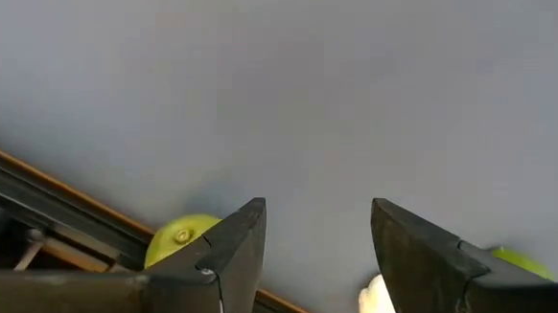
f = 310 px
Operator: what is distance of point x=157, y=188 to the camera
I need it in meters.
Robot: 0.174 meters
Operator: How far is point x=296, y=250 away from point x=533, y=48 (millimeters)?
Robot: 163 millimeters
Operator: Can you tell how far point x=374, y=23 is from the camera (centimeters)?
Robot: 13.0 centimeters
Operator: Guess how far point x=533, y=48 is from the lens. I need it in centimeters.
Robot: 13.5 centimeters
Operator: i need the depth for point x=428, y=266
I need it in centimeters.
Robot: 6.7 centimeters
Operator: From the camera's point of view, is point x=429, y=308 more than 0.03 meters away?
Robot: yes
